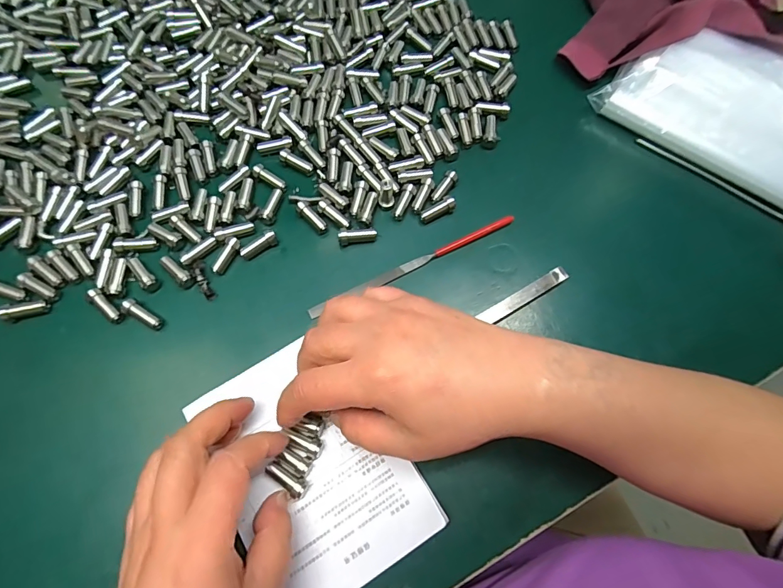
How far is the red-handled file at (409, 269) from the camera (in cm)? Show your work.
Endpoints: (309, 315), (512, 217)
Actual size ≈ 16.0 cm
Size in pixels = sqrt((512 - 309)^2 + (315 - 217)^2) = 225 px
Focal length ≈ 420 px
Distance from the camera = focal length * actual size / size in pixels = 420 * 16.0 / 225 = 29.9 cm
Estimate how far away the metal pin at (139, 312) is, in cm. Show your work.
Endpoints: (122, 300), (161, 328)
Actual size ≈ 3.2 cm
Size in pixels = sqrt((161 - 122)^2 + (328 - 300)^2) = 48 px
Distance from the camera = focal length * actual size / size in pixels = 420 * 3.2 / 48 = 28.0 cm
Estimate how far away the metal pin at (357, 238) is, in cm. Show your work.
Endpoints: (337, 239), (377, 233)
Actual size ≈ 2.8 cm
Size in pixels = sqrt((377 - 337)^2 + (239 - 233)^2) = 40 px
Distance from the camera = focal length * actual size / size in pixels = 420 * 2.8 / 40 = 29.4 cm
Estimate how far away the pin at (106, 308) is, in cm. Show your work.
Endpoints: (88, 289), (120, 322)
Actual size ≈ 3.0 cm
Size in pixels = sqrt((120 - 88)^2 + (322 - 289)^2) = 46 px
Distance from the camera = focal length * actual size / size in pixels = 420 * 3.0 / 46 = 27.4 cm
